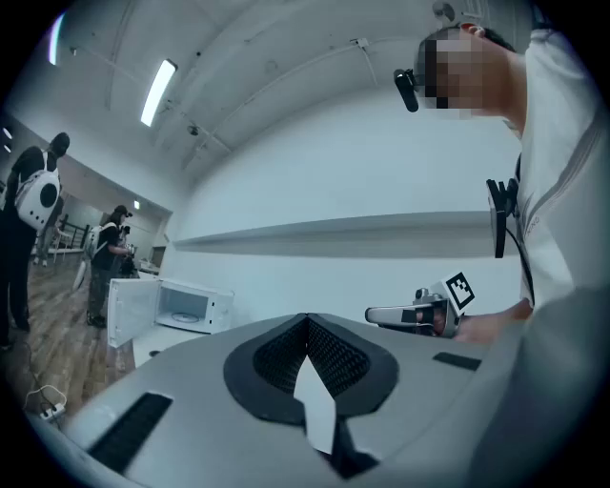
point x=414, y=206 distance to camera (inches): 21.0
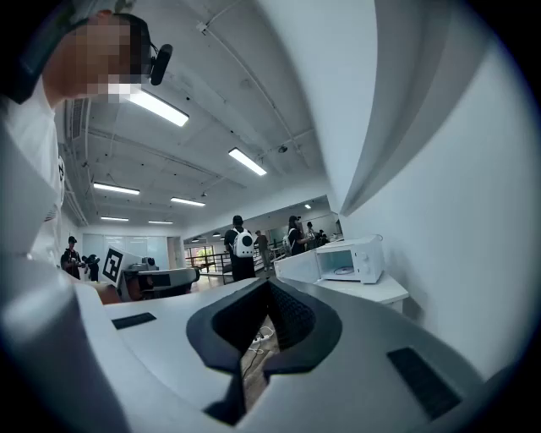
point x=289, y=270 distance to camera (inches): 32.2
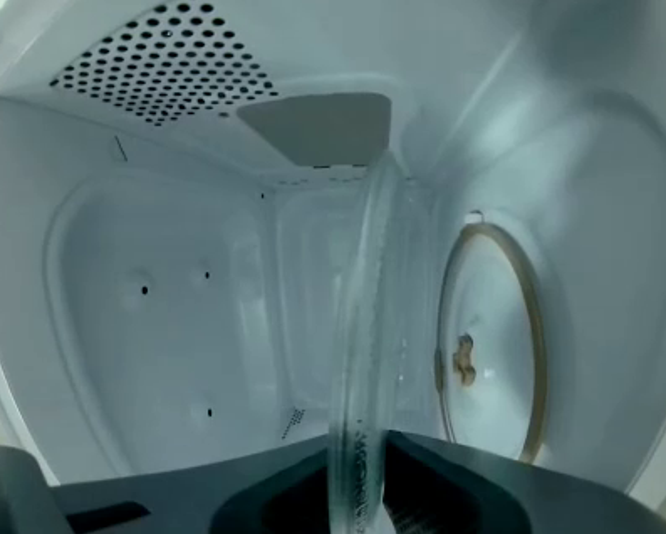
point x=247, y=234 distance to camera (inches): 10.4
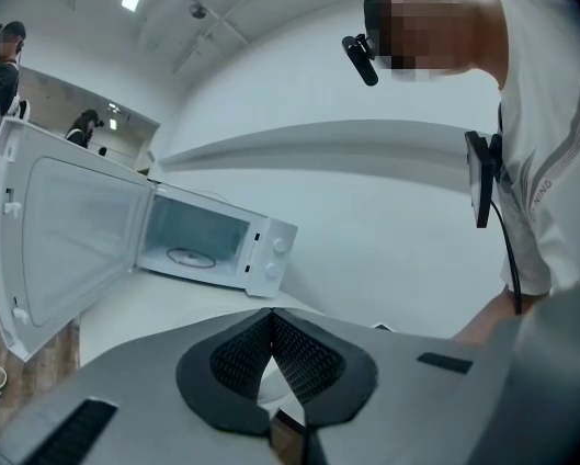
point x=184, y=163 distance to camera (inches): 67.9
